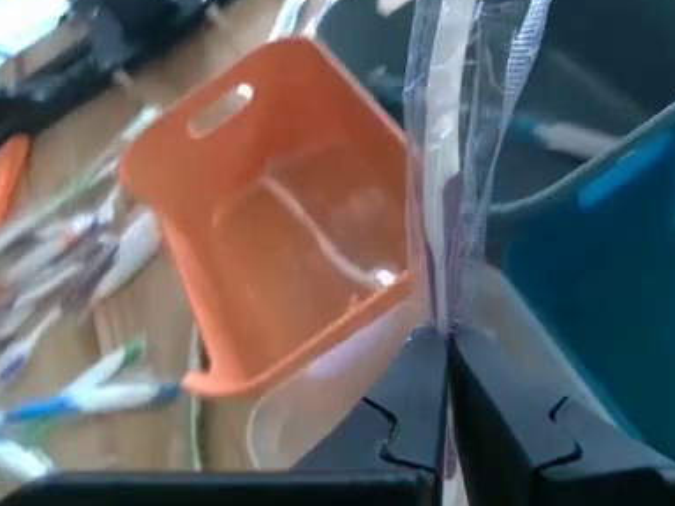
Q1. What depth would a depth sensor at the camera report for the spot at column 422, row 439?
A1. about 6.3 centimetres

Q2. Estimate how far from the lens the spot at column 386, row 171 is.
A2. about 34.1 centimetres

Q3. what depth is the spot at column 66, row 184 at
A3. about 51.8 centimetres

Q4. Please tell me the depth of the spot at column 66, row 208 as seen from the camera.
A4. about 48.2 centimetres

